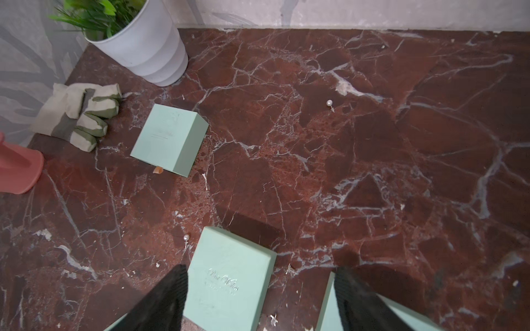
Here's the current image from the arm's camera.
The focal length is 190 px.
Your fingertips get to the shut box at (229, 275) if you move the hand 0.03 metres to the left, 0.11 metres down and 0.07 metres forward.
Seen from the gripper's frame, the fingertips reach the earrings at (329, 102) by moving 0.10 metres to the right, 0.04 metres up and 0.21 metres forward.
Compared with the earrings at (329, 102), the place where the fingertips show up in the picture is lower.
